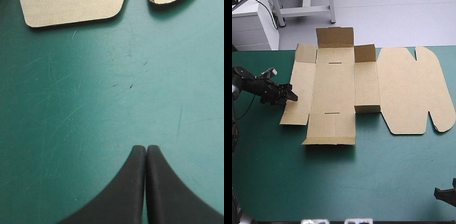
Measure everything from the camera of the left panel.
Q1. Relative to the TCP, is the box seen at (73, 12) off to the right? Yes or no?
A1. no

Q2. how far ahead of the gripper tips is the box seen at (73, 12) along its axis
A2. 21.3 cm along the approach axis.

